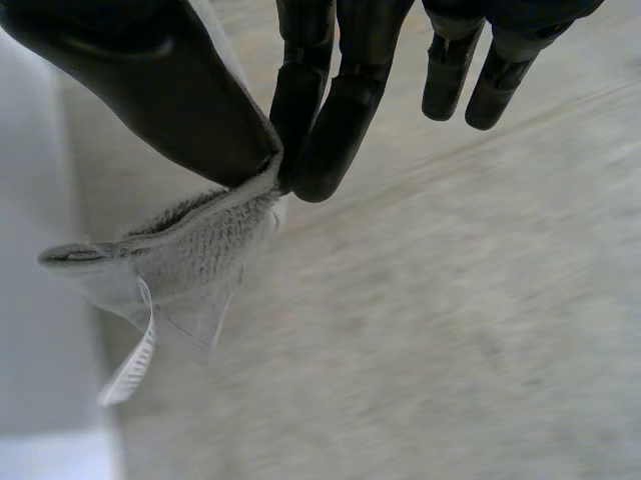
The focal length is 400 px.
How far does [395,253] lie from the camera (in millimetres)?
633

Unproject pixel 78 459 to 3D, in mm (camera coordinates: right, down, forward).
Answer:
(-308, 289, 505)

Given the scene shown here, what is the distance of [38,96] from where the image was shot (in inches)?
29.43

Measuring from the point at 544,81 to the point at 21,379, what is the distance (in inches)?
36.24

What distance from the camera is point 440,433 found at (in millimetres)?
542

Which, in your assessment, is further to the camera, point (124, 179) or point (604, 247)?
point (124, 179)

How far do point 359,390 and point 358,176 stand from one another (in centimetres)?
34.7

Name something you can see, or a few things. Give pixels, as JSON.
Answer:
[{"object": "thin white care tag", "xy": [131, 371]}]

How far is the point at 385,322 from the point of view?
0.600 meters

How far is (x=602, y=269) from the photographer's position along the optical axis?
591mm

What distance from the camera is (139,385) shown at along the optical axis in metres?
0.608

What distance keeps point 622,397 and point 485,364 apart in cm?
18.1

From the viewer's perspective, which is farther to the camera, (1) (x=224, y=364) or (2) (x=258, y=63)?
(2) (x=258, y=63)

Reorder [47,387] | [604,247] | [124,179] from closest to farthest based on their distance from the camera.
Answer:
[47,387], [604,247], [124,179]

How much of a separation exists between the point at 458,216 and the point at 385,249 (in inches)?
5.19

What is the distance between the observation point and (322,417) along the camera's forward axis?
565 mm

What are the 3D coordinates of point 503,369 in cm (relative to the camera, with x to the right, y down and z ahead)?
(26.6, 19.0, 56.1)

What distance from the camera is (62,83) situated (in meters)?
0.834
